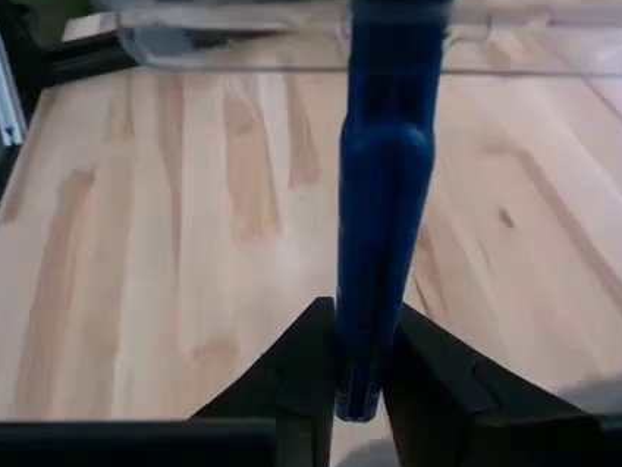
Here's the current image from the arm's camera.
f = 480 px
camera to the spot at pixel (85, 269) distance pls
The spot at pixel (85, 269) sits about 401 millimeters away.
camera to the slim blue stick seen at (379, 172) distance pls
The slim blue stick seen at (379, 172) sits about 61 millimeters away.
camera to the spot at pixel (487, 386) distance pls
The spot at pixel (487, 386) sits about 64 millimeters away.
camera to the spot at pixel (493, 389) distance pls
The spot at pixel (493, 389) sits about 64 millimeters away.
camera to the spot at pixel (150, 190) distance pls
The spot at pixel (150, 190) sits about 452 millimeters away.
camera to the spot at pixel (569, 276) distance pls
The spot at pixel (569, 276) sits about 323 millimeters away.
